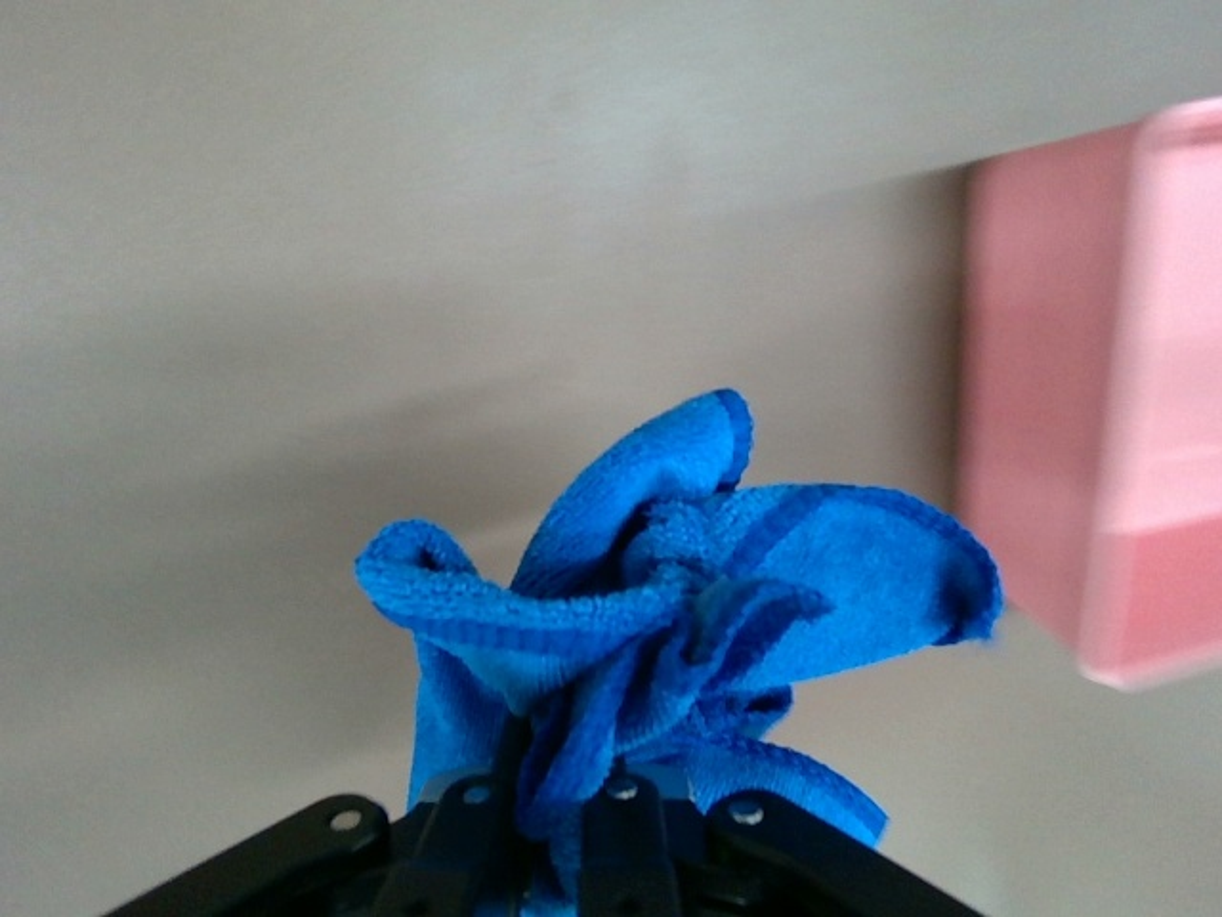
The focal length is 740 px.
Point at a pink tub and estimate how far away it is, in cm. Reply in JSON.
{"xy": [1098, 402], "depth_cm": 30.1}
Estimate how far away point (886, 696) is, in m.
0.44
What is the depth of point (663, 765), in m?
0.14
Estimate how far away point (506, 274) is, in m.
0.31
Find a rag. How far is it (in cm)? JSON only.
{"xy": [669, 612], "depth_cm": 11.7}
